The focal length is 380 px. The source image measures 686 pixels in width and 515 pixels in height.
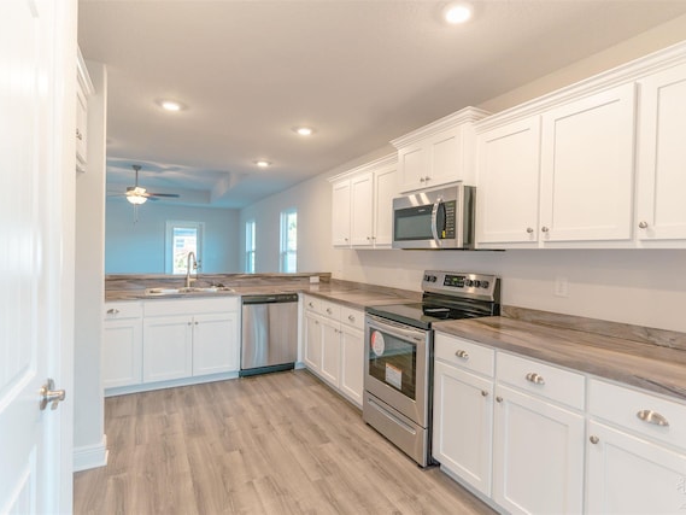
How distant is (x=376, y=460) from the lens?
241cm

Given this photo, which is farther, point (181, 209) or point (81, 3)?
point (181, 209)

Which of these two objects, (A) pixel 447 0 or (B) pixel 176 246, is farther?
(B) pixel 176 246

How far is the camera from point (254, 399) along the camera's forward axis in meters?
3.37

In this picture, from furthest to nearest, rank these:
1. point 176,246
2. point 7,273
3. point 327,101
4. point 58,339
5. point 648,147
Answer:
point 176,246 > point 327,101 > point 648,147 > point 58,339 > point 7,273

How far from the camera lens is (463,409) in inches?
80.1

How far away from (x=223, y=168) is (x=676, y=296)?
4965mm

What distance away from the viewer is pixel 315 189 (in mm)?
5454

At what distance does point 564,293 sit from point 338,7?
1.91 m

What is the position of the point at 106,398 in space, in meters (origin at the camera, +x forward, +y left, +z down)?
(3.41, 2.05, 1.23)

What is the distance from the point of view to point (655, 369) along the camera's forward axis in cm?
135

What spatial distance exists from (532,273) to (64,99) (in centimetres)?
238

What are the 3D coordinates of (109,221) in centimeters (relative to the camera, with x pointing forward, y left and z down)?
(816, 486, -75)

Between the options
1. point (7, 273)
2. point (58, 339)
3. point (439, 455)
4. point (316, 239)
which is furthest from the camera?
point (316, 239)

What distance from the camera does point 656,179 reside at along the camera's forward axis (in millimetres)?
1517

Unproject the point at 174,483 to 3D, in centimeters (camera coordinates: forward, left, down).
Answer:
(218, 94, 127)

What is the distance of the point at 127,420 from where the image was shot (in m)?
2.97

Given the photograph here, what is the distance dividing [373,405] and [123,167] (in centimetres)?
521

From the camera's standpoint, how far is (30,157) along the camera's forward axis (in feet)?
3.06

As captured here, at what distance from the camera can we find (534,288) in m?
2.31

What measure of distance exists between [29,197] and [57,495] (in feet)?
2.75

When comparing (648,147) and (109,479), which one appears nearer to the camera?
(648,147)

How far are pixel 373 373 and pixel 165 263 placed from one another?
7.21m
